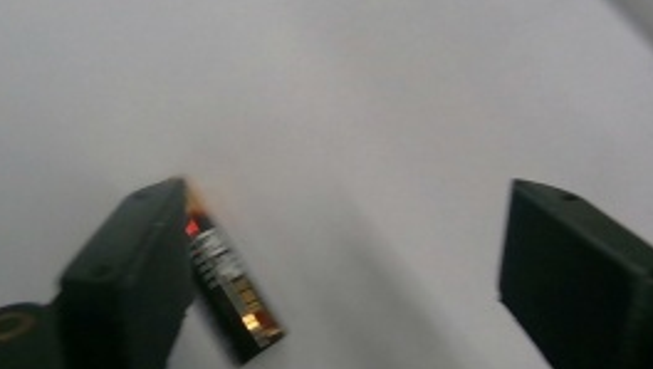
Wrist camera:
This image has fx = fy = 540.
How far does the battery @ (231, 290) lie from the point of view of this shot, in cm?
13.4
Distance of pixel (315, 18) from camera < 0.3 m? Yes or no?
yes
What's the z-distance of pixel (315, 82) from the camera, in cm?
16.0
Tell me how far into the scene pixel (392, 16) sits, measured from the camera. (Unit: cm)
16.9
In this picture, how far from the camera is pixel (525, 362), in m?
0.139
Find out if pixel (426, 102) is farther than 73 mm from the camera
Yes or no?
yes
